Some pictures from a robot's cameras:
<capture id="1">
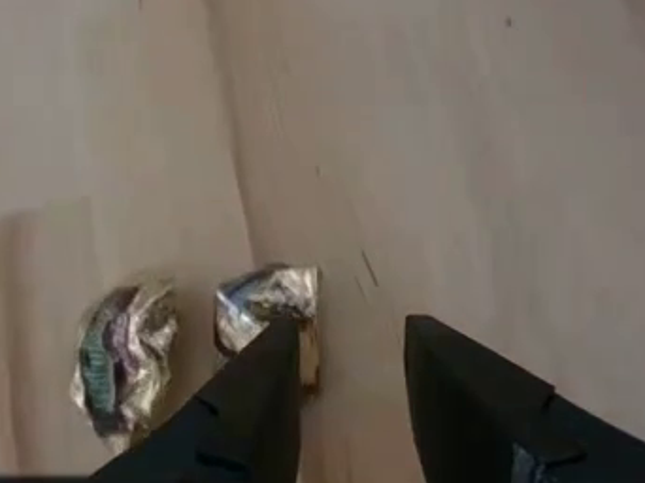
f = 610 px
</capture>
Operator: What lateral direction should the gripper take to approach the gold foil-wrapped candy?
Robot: left
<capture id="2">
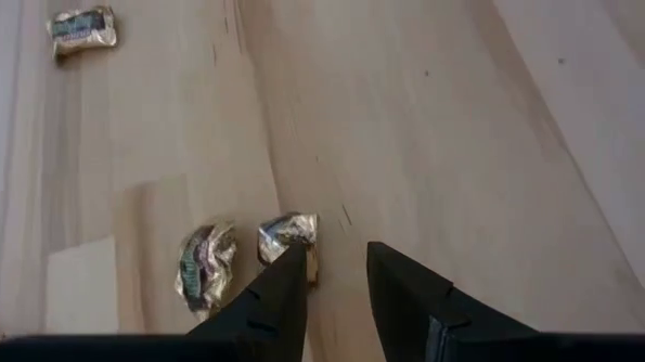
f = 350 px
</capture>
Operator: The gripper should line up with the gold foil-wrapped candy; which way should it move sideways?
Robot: left
